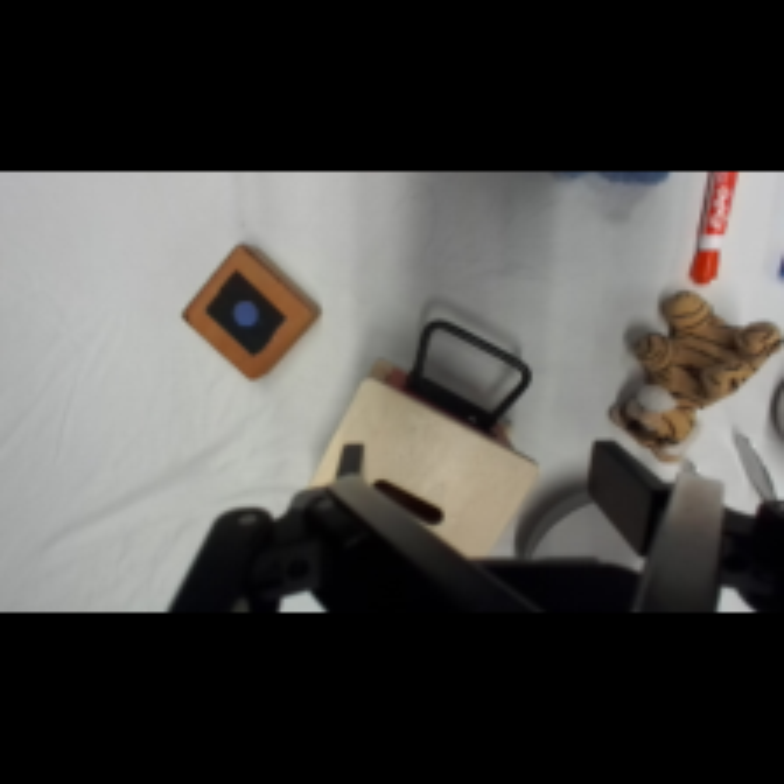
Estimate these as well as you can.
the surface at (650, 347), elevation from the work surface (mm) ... 27
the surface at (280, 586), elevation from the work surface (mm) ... 332
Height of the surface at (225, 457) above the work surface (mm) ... 0
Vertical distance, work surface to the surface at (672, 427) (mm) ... 48
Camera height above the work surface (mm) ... 421
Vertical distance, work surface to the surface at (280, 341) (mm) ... 38
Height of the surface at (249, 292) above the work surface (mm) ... 37
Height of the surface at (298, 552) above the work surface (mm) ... 330
